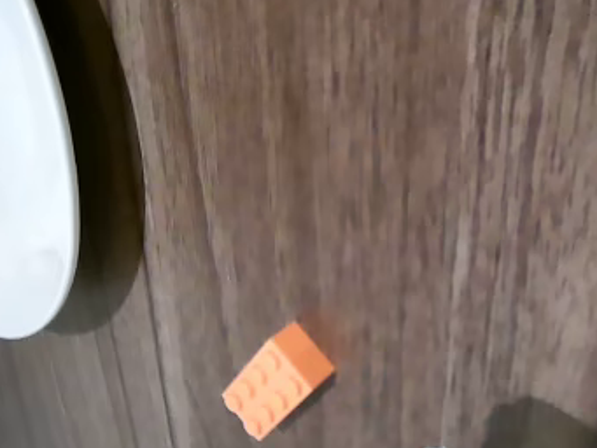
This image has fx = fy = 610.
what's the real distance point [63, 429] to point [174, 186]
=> 145 millimetres.
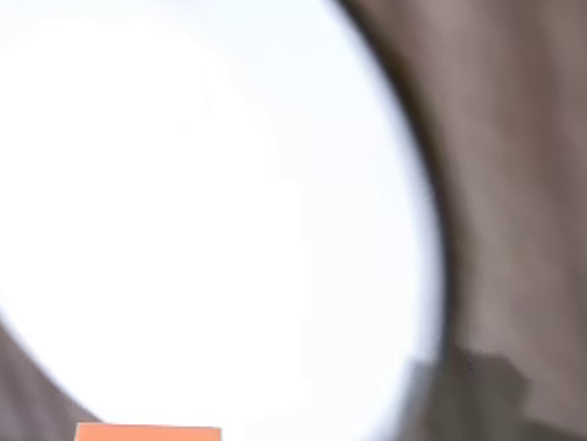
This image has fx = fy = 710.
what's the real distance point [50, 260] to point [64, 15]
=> 76 millimetres.
